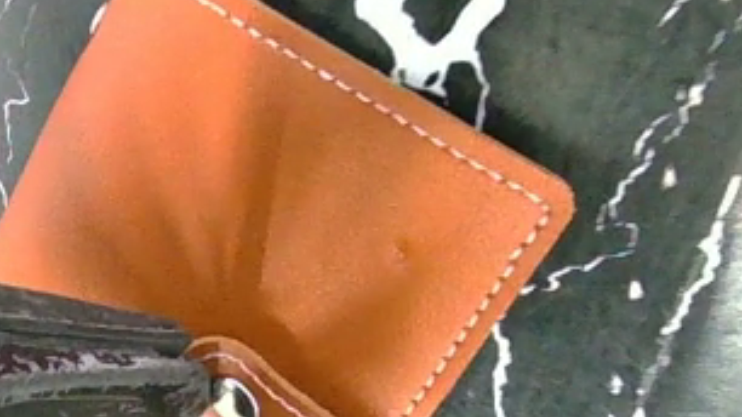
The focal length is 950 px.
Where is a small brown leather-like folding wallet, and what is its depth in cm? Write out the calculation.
Location: (231, 180)
Opposite edges: (53, 110), (465, 365)
Span in the image = √((465 - 53)² + (365 - 110)²) = 485 px
True span ≈ 7.8 cm
Depth = focal length × true span / span in the image = 950 × 7.8 / 485 = 15.3 cm
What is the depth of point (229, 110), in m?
0.145
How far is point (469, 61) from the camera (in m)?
0.141
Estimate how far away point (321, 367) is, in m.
0.147
